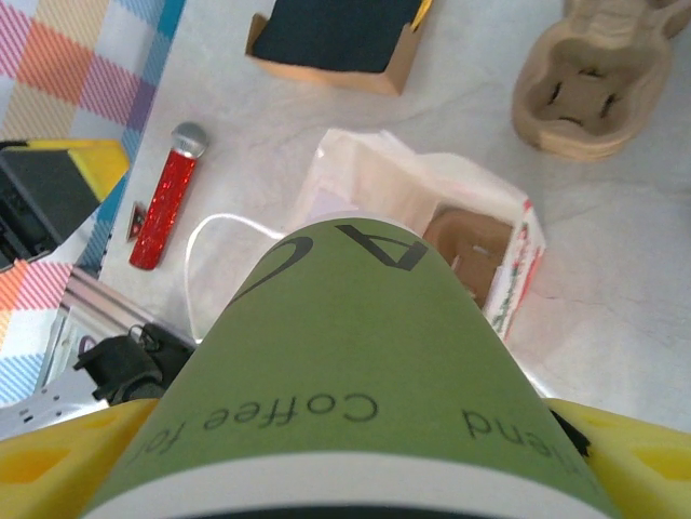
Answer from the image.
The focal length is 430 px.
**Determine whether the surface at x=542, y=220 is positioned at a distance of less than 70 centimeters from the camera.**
yes

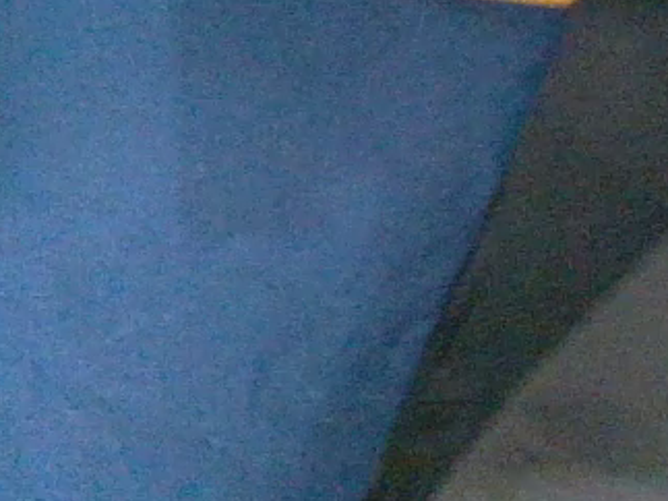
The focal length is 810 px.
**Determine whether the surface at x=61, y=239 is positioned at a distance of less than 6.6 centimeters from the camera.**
no

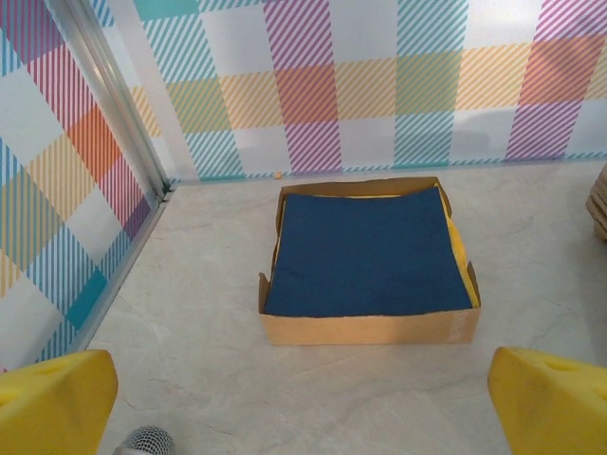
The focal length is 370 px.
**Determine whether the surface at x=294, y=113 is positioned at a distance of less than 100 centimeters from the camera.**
yes

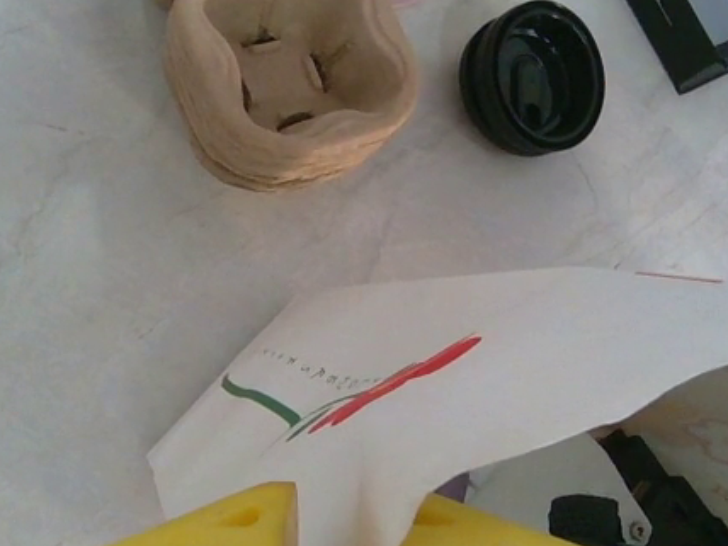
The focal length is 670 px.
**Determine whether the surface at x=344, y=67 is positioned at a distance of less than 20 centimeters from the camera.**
no

